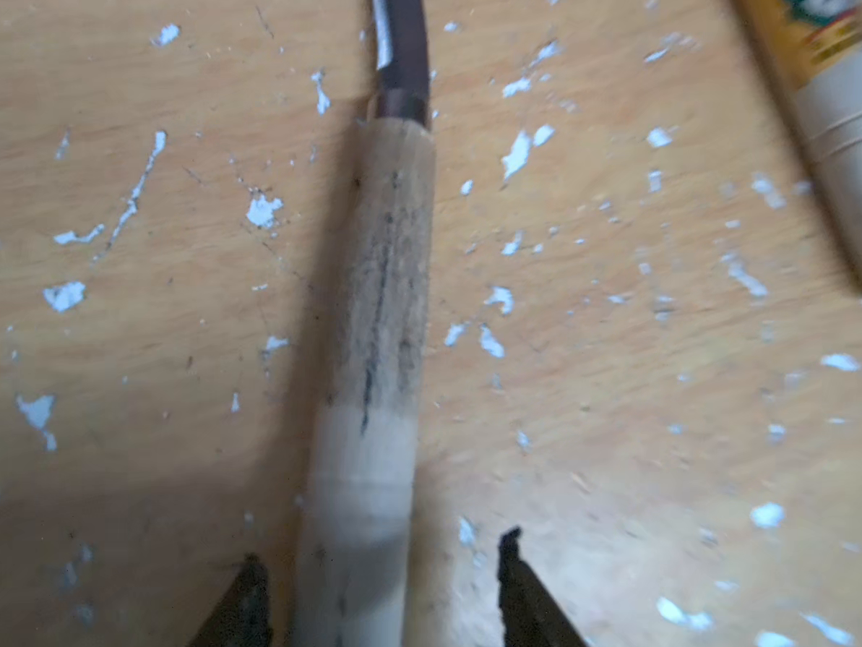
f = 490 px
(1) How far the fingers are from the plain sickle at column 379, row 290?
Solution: 2.2in
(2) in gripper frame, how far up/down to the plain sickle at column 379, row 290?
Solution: up: 1.7in
